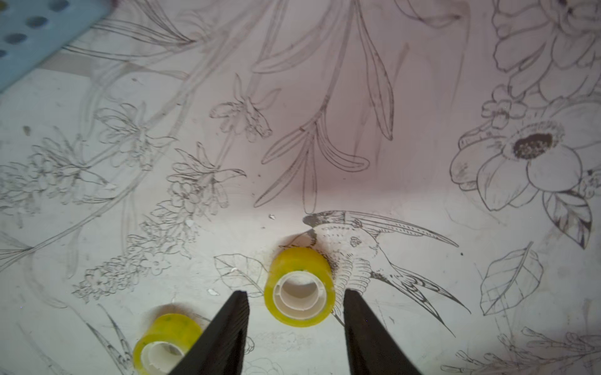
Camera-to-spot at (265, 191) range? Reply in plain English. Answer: The spot at (265, 191) appears at a camera distance of 5.7 in.
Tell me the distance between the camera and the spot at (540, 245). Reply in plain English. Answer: As far as I can tell, the spot at (540, 245) is 5.8 in from the camera.
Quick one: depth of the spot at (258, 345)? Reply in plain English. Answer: From the viewpoint of this photo, the spot at (258, 345) is 6.9 in away.
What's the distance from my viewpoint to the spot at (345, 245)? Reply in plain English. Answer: The photo places the spot at (345, 245) at a depth of 6.0 in.
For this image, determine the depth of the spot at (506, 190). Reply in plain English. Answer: The z-distance from the camera to the spot at (506, 190) is 5.5 in.
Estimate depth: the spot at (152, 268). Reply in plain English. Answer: The distance between the lens and the spot at (152, 268) is 6.4 in.
